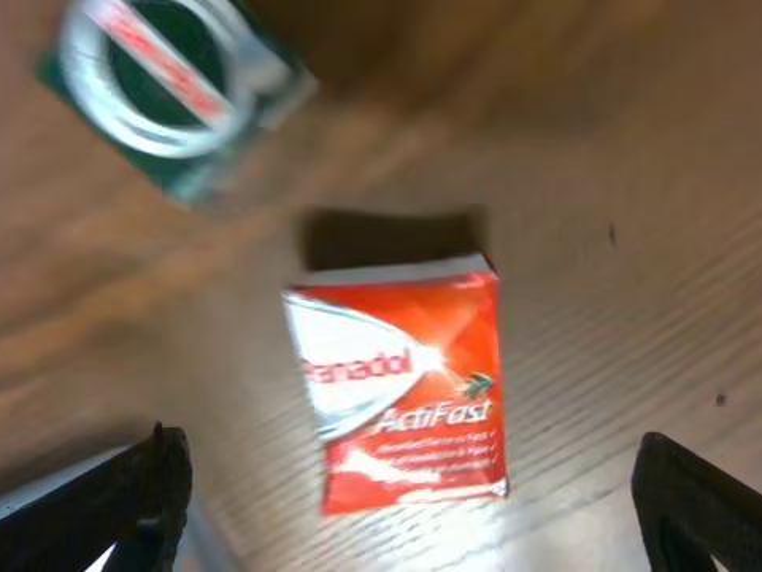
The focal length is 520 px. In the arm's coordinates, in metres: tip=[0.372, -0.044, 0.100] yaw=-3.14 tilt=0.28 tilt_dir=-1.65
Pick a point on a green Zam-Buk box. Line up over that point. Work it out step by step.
Green Zam-Buk box: at (170, 70)
Going straight down, the gripper lands at: (406, 354)
Error right in the image ≈ -0.075 m
Error up in the image ≈ 0.090 m
Image right, in the arm's axes = (cos(yaw), sin(yaw)) = (cos(-3.14), sin(-3.14)) = (-1.000, -0.002)
Image up, in the arm's axes = (-sin(yaw), cos(yaw)) = (0.002, -1.000)
Move = error right × image right + error up × image up = -0.075 × (-1.000, -0.002) + 0.090 × (0.002, -1.000) = (0.075, -0.090) m
New position = tip + move = (0.372, -0.044) + (0.075, -0.090) = (0.447, -0.134) m
Distance to move = √(0.075² + (-0.090)²) = 0.117 m
Lined up before moving (within 0.02 m)? 0.117 ≥ 0.02, so no
